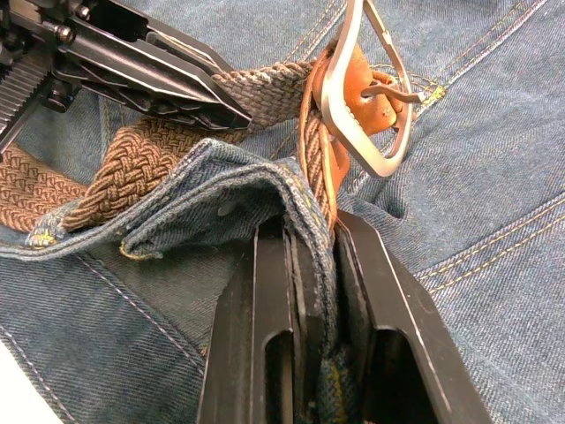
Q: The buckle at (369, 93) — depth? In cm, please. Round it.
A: 11cm.
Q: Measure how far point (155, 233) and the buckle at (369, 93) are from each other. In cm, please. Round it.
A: 8cm.
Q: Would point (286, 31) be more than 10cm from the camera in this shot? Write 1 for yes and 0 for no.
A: 1
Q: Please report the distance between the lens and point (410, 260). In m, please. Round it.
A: 0.13m.
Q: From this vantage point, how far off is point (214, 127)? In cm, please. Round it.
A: 15cm.
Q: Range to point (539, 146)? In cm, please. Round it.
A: 16cm.
